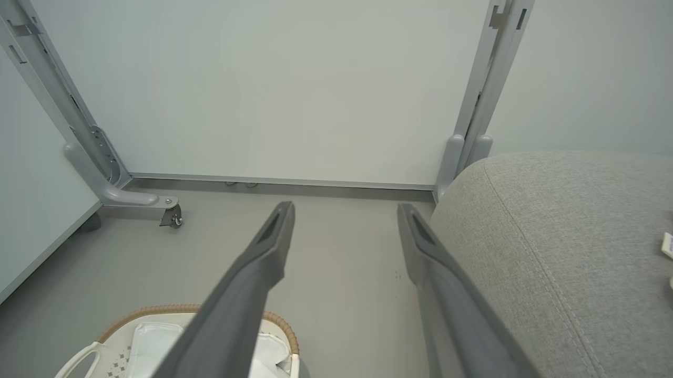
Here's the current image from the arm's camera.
How far is the point at (550,38) to the point at (110,95) (centimetres)?
Answer:
roughly 99.7 centimeters
Where along the depth axis is the point at (550,38), counting from the camera (centimetres)?
Answer:
roughly 48.4 centimeters
From where the camera stands, is the point at (548,65) or the point at (101,91) closer?
Answer:
the point at (548,65)
What's the depth to the point at (591,80) (centimetres)?
Answer:
roughly 51.9 centimeters
Does the point at (210,28) appear deeper in the image than the point at (110,95)?
Answer:
no
What's the depth to the point at (570,210) (centimetres)?
Answer:
roughly 26.1 centimeters
Kindly provide the distance between the point at (210,28) and the point at (570,210). Measure in centimetres.
Answer:
roughly 66.5 centimeters
Taking depth into account, what's the distance between the point at (101,91) and the point at (548,65) (centimetres)?
Answer:
roughly 102.9 centimeters
